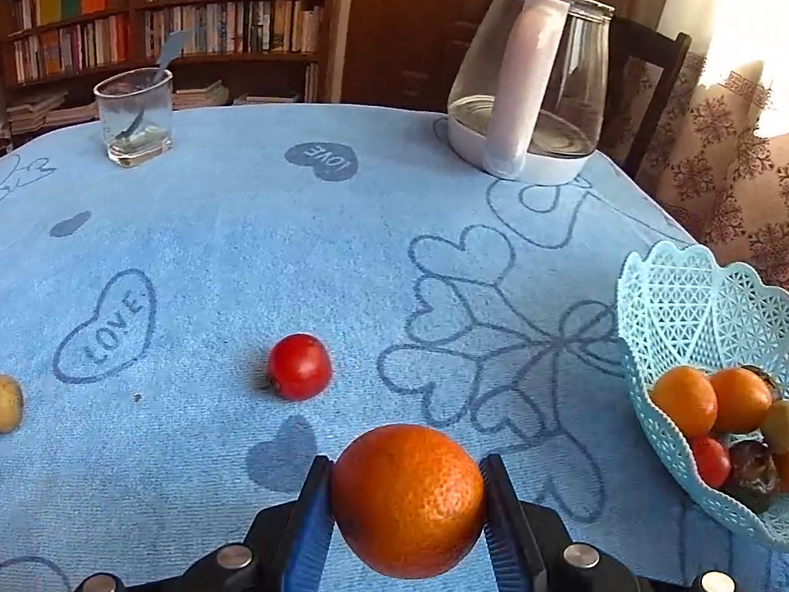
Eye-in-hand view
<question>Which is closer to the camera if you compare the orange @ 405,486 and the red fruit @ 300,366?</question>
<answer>the orange</answer>
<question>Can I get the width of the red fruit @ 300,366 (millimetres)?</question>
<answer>28 millimetres</answer>
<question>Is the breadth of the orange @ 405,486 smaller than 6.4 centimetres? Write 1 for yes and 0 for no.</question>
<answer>1</answer>
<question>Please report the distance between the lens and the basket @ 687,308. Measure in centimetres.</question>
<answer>27.1 centimetres</answer>
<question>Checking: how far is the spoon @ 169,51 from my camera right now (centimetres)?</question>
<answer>27.9 centimetres</answer>
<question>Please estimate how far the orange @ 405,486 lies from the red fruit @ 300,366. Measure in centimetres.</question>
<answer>11.0 centimetres</answer>
